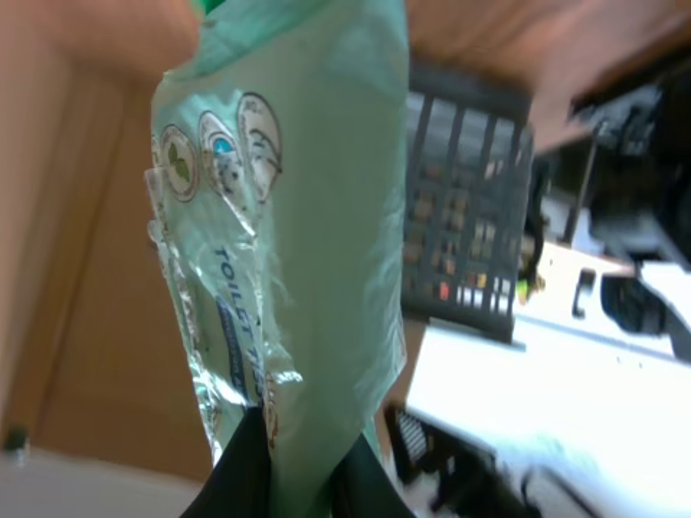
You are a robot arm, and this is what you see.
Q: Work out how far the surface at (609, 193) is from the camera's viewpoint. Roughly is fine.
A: 40 centimetres
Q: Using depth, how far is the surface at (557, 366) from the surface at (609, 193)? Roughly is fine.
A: 245 centimetres
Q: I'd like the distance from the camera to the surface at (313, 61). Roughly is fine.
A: 7 centimetres
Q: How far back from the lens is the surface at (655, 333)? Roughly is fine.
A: 256 centimetres
